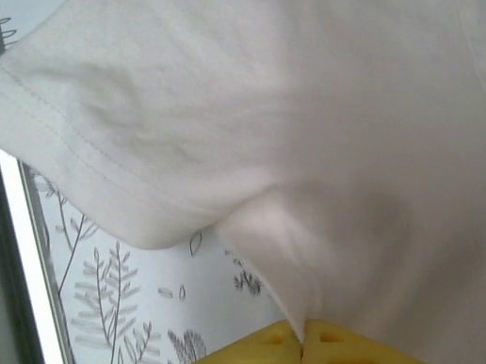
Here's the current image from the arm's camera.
Q: Going 2.2 centimeters along the direction the fingers point: short of the sleeve hem located at (x=77, y=161) still? Return a boolean.
A: true
Q: you're the gripper. is the cream shirt located at (x=368, y=142) less than 3 centimeters from your fingertips? Return a boolean.
A: false
Q: Which direction and how far sideways to align the fingertips with the sleeve hem located at (x=77, y=161)? Use cm.
A: 7.0 centimeters to the left
Q: In the tool frame, what's the up/down move from the current aim to the sleeve hem located at (x=77, y=161)? Use cm.
A: 3.3 centimeters up
